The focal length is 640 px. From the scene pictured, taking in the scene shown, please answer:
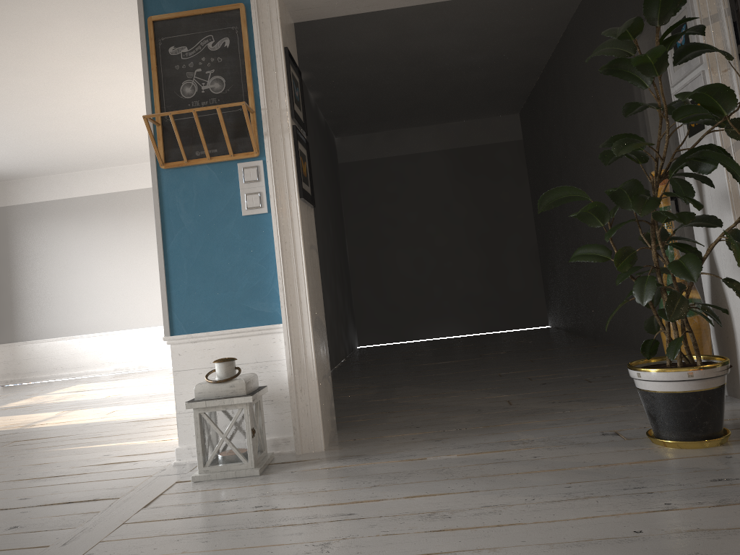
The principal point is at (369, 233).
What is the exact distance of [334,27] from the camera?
5.50 meters

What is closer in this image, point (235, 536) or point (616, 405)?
point (235, 536)

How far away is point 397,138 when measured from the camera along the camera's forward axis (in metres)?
9.16

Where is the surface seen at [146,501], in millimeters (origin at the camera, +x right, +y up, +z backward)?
(-848, -1014, -2425)

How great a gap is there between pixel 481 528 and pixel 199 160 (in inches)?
82.7

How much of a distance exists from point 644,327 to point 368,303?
6436 mm

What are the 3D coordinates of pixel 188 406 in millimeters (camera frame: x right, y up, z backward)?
(-753, -718, -2658)

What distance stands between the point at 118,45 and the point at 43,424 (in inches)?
122

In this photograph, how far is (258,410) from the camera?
281 cm

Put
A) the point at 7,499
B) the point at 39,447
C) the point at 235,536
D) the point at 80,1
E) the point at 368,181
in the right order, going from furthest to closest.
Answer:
the point at 368,181
the point at 80,1
the point at 39,447
the point at 7,499
the point at 235,536

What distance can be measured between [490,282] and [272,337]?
6.24 meters

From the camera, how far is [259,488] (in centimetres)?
243

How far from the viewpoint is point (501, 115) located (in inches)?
355

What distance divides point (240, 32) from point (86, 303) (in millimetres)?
7360

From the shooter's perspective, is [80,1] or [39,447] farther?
[80,1]

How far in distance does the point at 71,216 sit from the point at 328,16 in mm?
7319

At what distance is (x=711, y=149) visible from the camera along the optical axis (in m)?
2.40

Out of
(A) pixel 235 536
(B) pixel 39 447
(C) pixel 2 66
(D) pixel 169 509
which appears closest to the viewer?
(A) pixel 235 536

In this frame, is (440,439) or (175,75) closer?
(440,439)

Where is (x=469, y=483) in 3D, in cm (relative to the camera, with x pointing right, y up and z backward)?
(34, -86, -219)

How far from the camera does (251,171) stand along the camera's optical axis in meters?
3.07

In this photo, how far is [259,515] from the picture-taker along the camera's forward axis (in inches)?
83.2

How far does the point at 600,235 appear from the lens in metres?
5.80
